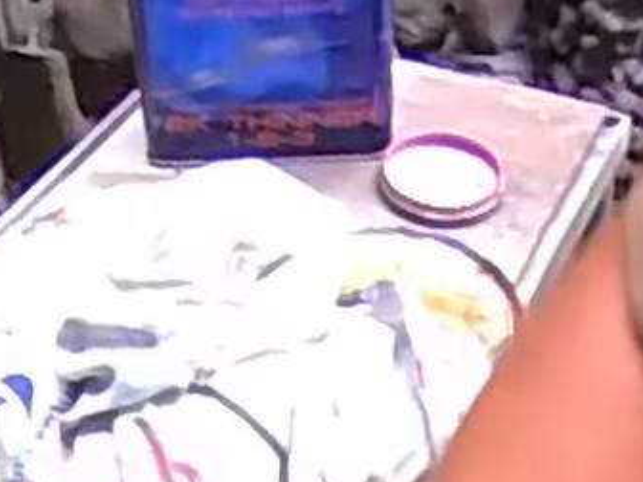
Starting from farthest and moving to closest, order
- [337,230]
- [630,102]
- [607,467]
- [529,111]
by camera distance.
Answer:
[630,102] > [529,111] > [337,230] > [607,467]

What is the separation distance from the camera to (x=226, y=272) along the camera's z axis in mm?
767

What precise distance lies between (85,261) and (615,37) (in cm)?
120.8

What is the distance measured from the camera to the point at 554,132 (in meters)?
0.914

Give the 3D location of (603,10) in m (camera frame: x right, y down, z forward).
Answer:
(0.380, -0.310, 1.836)

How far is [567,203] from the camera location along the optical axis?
0.863m

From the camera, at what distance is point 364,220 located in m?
0.842

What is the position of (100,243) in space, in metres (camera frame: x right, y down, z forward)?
(-0.135, 0.002, 0.836)

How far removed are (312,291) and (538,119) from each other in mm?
259

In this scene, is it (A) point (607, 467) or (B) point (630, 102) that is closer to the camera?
(A) point (607, 467)

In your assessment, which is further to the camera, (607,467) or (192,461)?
(192,461)

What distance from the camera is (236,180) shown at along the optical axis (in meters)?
0.832

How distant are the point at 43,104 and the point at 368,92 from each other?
41.67 inches

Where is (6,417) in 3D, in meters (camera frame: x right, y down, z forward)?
(-0.164, 0.092, 0.715)

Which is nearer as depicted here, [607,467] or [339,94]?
[607,467]

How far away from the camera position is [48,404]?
708mm

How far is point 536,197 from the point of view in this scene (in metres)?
0.866

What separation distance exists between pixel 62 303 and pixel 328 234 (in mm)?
160

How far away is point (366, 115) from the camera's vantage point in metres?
0.889

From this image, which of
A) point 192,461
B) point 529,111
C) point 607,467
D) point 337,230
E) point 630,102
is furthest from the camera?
point 630,102

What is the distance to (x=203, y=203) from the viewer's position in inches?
32.43

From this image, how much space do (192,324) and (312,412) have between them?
0.078 metres

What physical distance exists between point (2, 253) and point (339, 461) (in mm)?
298
